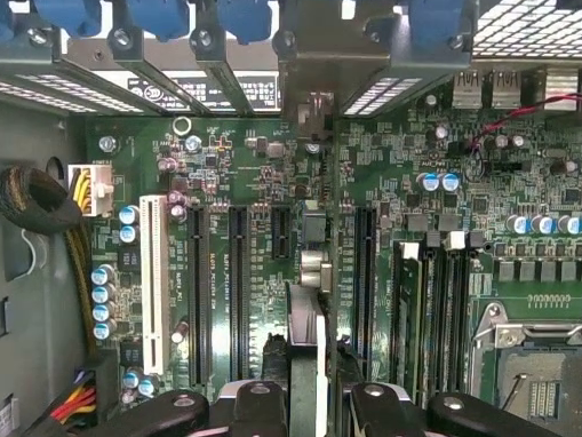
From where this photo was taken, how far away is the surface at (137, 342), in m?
Close to 0.226 m.
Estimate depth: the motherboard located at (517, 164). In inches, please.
The motherboard located at (517, 164) sits about 8.3 in away.
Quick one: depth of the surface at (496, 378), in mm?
About 230 mm.
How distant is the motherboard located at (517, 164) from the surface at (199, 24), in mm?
~166 mm
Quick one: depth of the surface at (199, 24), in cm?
Roughly 10.6 cm.
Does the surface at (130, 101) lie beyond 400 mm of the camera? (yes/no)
no
